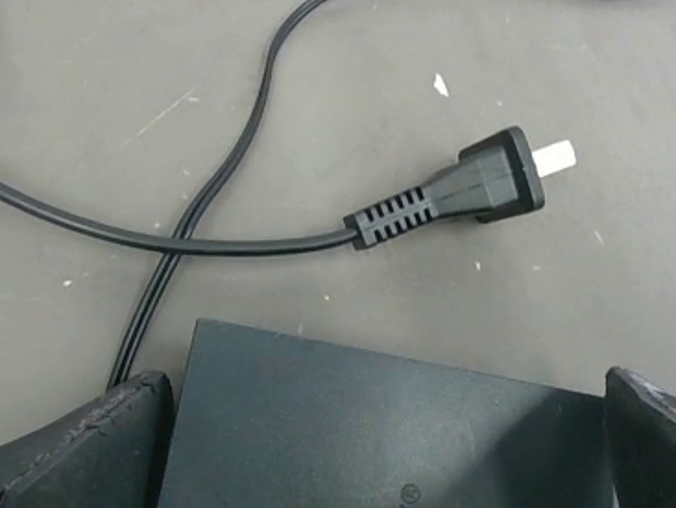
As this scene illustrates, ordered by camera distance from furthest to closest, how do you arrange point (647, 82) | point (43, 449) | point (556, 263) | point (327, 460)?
point (647, 82)
point (556, 263)
point (327, 460)
point (43, 449)

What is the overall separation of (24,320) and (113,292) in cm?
1.8

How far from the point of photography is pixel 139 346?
156mm

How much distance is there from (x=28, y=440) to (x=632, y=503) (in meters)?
0.104

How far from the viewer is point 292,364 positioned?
131mm

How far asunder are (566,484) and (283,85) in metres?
0.115

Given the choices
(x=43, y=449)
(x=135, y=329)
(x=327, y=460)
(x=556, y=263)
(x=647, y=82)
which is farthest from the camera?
(x=647, y=82)

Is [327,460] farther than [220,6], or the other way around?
[220,6]

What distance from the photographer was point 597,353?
0.178 m

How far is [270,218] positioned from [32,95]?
60 millimetres

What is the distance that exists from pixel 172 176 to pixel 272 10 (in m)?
0.054

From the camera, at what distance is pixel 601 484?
5.23 inches

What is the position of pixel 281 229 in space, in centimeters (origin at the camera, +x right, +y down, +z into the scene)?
(-1.3, -0.5, 17.1)

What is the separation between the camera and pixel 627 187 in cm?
19.7

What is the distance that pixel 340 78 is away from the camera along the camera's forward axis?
18.8cm

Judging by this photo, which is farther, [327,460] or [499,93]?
[499,93]

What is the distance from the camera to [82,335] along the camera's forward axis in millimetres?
154

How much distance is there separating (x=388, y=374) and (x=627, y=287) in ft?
0.282

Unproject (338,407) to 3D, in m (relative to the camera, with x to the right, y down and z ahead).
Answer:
(0.000, 0.028, 0.130)

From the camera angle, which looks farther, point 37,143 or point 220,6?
point 220,6

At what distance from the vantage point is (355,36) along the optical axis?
0.194m

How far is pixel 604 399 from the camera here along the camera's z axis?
0.144m

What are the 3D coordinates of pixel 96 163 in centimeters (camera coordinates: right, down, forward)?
(-5.4, -2.0, 16.7)
